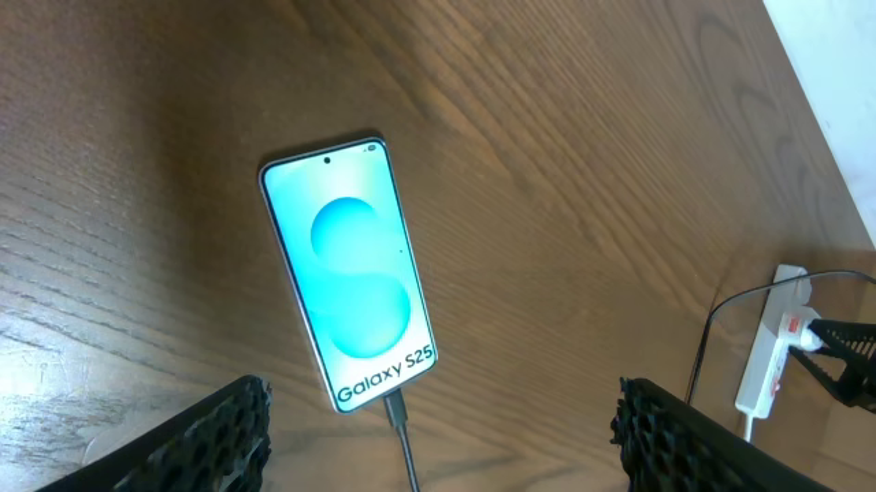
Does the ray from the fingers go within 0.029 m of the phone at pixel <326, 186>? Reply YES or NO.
NO.
